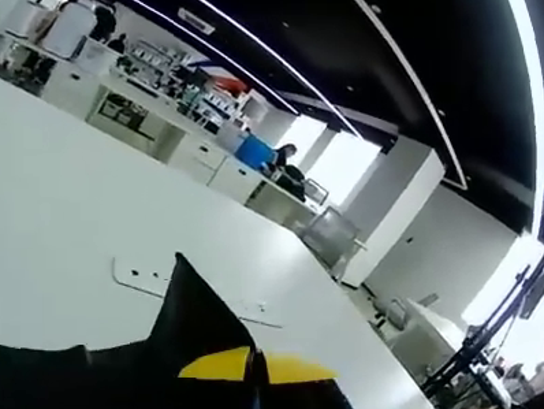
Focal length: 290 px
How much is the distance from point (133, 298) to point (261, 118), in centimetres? 529.6 cm
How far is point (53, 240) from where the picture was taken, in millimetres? 268 mm
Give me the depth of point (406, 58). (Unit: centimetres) 268.1 cm
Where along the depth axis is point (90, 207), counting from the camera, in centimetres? 38.4 cm
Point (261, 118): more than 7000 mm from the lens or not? no
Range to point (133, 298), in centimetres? 29.1 cm
